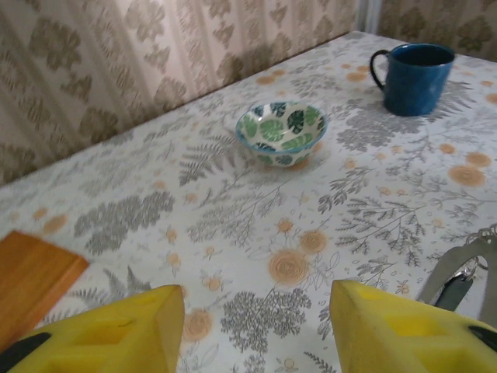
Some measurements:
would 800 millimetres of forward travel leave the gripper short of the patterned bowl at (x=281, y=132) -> No.
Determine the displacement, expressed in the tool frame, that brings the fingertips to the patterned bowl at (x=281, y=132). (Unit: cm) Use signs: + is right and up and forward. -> (4.3, -5.5, 38.2)
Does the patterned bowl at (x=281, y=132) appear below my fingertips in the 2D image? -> No.
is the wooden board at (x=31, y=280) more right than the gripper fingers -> No.
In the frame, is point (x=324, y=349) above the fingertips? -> No.
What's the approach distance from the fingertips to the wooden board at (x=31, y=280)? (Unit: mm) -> 172
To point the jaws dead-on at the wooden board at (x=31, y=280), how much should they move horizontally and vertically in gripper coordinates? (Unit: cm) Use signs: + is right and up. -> (-23.5, -15.5)
